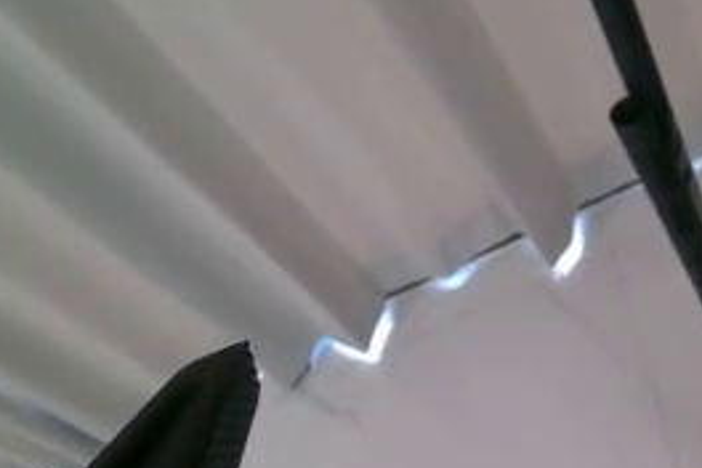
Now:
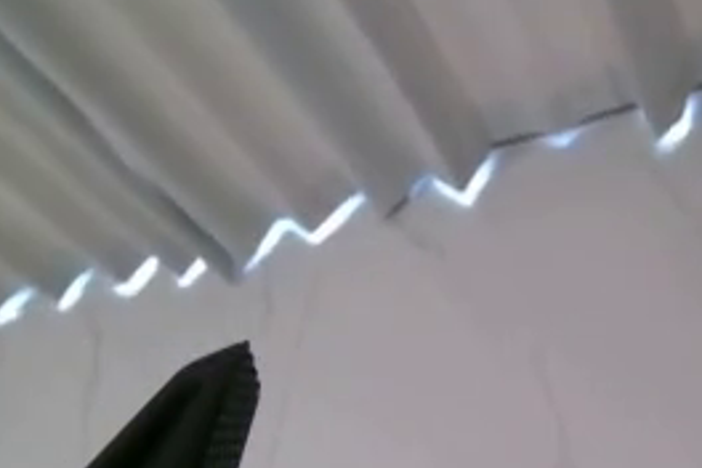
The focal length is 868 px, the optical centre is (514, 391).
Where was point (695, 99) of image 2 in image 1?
[582, 219]
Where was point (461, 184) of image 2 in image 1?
[362, 342]
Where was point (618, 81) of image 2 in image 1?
[500, 213]
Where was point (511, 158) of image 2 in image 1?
[408, 306]
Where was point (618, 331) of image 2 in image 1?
out of view
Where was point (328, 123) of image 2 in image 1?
[210, 310]
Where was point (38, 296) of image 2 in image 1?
out of view
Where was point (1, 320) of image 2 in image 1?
out of view
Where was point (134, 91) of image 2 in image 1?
out of view
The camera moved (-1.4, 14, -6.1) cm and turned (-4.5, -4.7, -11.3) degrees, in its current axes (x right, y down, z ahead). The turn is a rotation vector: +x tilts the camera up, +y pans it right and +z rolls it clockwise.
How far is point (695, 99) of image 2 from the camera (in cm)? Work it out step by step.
In image 1: (582, 219)
Lens distortion: small
Without the rotation = (582, 219) rotated by (4.5, 4.7, 11.3) degrees = (696, 169)
Disparity in y = 169 − 99 = 70 px
Pixels from centre = 169 − 391 = -222 px
Depth = (focal length × move down − pixels from centre × move ahead) / disparity = (868 × 14 − (-222) × (-6.1)) / 70 = (12152 − 1354.2) / 70 = 10797.8 / 70 = 154.3 cm
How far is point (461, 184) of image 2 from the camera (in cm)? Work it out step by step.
In image 1: (362, 342)
Lens distortion: small
Without the rotation = (362, 342) rotated by (4.5, 4.7, 11.3) degrees = (452, 253)
Disparity in y = 253 − 184 = 69 px
Pixels from centre = 253 − 391 = -138 px
Depth = (focal length × move down − pixels from centre × move ahead) / disparity = (868 × 14 − (-138) × (-6.1)) / 69 = (12152 − 841.8) / 69 = 11310.2 / 69 = 163.9 cm
